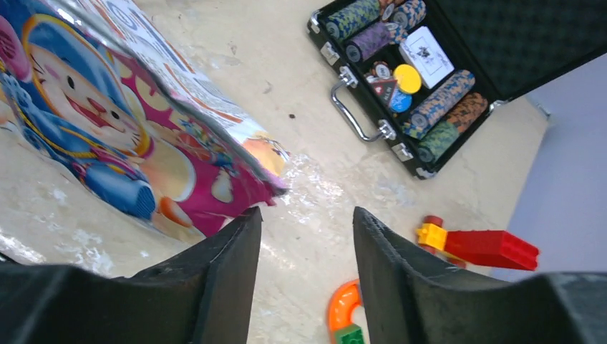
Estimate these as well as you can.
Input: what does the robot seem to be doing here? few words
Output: Probably handling the cartoon-print bag
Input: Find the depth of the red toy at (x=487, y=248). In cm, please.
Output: It's about 40 centimeters away.
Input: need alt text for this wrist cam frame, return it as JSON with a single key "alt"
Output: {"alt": "Black gripper fingers above a pale tabletop with a colorful cartoon-print bag, an open case of poker chips and some bright toy-like pieces"}
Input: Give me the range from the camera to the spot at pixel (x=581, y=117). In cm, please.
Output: Close to 62 centimeters.
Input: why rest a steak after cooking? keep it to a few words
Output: So it keeps its juices
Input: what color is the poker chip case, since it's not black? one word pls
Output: Black
